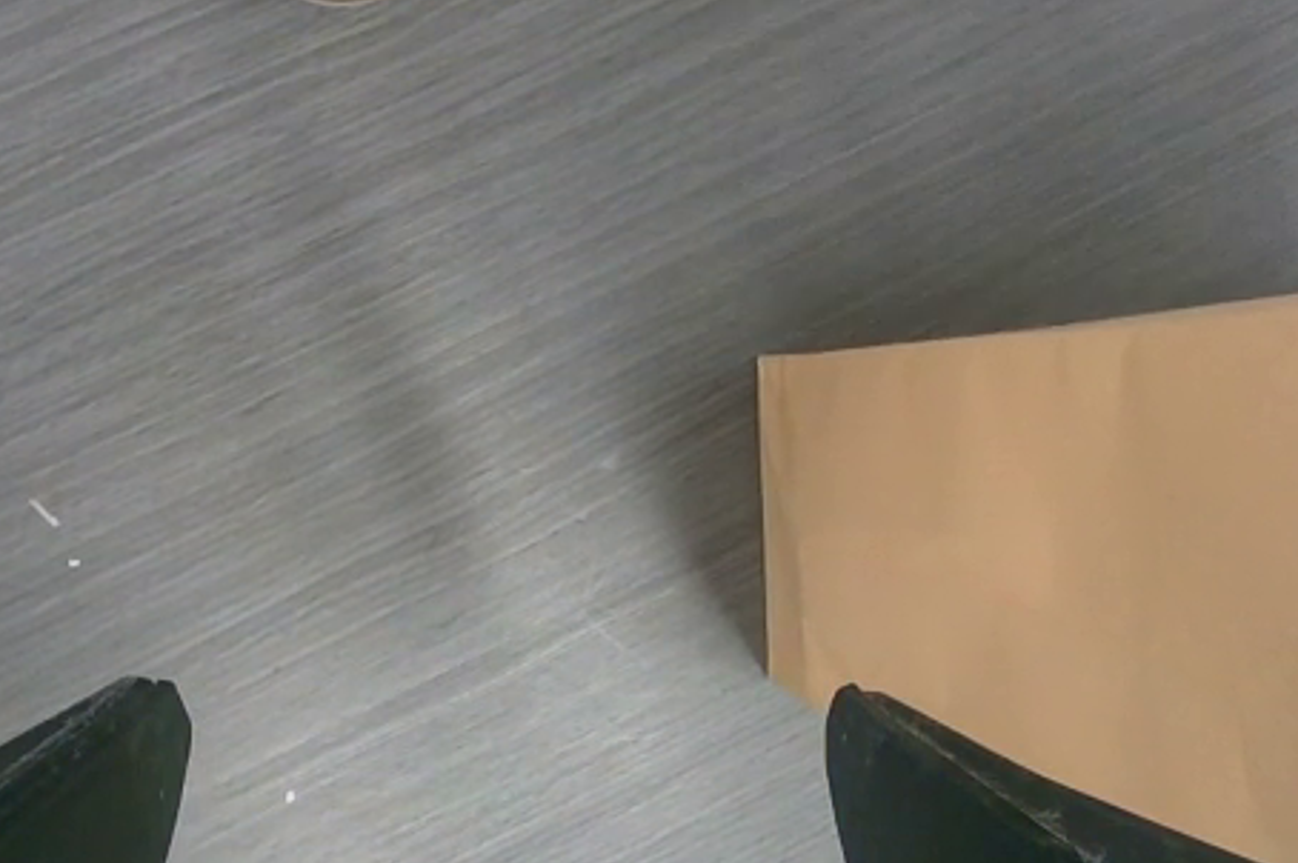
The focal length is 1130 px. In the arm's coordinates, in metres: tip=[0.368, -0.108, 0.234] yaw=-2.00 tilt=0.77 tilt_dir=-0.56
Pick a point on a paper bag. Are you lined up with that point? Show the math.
Paper bag: pixel (1133, 547)
Going straight down, the gripper lands at: (423, 547)
Gap right in the picture ~ 0.113 m
Gap up in the picture ~ 0.017 m
Picture right, in the arm's axes = (cos(yaw), sin(yaw)) = (cos(-2.00), sin(-2.00)) = (-0.416, -0.909)
Picture up, in the arm's axes = (-sin(yaw), cos(yaw)) = (0.909, -0.416)
Move = gap right * picture right + gap up * picture up = 0.113 * (-0.416, -0.909) + 0.017 * (0.909, -0.416) = (-0.032, -0.110) m
Target = tip + move = (0.368, -0.108) + (-0.032, -0.110) = (0.336, -0.218) m
Length of the move = sqrt((-0.032)**2 + (-0.110)**2) = 0.115 m
Lined up (within 0.02 m)? 0.115 >= 0.02, so no
